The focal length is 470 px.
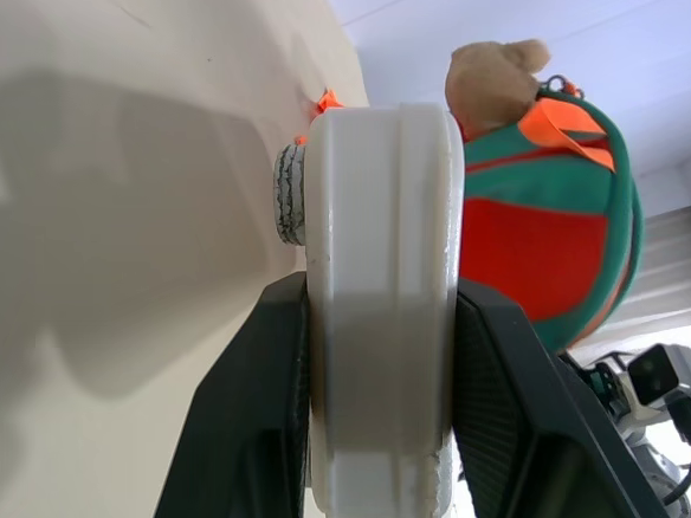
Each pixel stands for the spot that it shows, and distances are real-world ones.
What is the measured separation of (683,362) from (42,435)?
0.41 m

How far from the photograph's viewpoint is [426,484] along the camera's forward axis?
0.09 metres

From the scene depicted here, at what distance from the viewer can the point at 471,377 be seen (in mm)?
74

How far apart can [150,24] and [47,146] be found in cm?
7.6

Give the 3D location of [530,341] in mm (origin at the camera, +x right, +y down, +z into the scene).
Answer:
(27, 12, 68)

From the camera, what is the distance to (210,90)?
18.8cm

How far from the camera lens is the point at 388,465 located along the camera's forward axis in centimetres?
8.7

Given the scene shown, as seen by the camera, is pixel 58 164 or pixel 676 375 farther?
pixel 676 375

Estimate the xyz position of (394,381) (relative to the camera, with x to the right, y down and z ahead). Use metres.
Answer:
(0.009, 0.021, 0.082)

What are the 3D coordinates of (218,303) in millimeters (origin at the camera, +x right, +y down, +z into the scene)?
(-42, 15, 155)

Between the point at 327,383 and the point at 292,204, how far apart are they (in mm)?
40

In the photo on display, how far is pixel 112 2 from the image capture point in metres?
0.14

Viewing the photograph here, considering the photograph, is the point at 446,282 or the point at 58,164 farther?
the point at 58,164

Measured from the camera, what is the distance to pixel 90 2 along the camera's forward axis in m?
0.13

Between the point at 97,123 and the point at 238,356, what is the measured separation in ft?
0.30

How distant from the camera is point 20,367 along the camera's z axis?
0.09m

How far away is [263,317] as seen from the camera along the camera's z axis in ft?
0.24

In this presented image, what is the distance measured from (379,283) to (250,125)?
0.535 ft

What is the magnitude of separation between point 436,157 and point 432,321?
0.090ft

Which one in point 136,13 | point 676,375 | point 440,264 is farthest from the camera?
point 676,375

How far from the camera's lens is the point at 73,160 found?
0.11 m

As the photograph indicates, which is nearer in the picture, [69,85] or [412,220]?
[412,220]

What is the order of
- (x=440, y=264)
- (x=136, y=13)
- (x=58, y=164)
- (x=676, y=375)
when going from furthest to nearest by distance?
(x=676, y=375) > (x=136, y=13) > (x=58, y=164) > (x=440, y=264)
